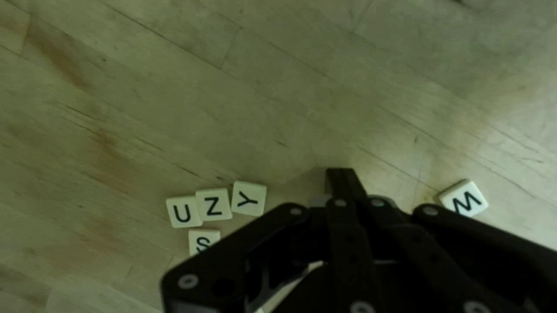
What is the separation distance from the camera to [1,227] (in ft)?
0.682

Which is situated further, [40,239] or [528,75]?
[40,239]

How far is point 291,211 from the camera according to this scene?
118mm

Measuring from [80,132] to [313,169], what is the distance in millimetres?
134

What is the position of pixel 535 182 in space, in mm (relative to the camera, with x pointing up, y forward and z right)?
(-13, 168, 134)

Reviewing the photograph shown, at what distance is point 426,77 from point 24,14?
20.7 centimetres

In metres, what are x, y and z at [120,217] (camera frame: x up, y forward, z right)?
(-0.037, 0.197, -0.099)

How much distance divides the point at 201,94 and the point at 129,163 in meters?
0.061

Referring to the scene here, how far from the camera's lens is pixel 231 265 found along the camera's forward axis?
0.091 metres

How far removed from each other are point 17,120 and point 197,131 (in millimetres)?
106

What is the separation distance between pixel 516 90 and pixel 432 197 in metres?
0.066

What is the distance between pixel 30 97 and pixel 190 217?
0.365ft

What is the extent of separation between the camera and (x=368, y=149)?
0.559ft

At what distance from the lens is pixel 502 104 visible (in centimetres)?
15.7

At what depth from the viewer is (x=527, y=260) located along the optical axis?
0.094 m

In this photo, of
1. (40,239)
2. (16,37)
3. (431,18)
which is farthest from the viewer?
(40,239)

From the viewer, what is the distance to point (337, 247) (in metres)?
0.093

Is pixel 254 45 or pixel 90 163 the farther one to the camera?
pixel 90 163

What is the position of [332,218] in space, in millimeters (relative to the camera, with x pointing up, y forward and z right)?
(-22, 115, 19)

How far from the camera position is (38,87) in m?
0.177

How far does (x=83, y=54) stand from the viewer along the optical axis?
16.9 centimetres

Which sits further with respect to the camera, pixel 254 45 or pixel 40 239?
pixel 40 239

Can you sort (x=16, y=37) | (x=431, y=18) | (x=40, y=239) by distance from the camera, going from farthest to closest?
(x=40, y=239), (x=16, y=37), (x=431, y=18)
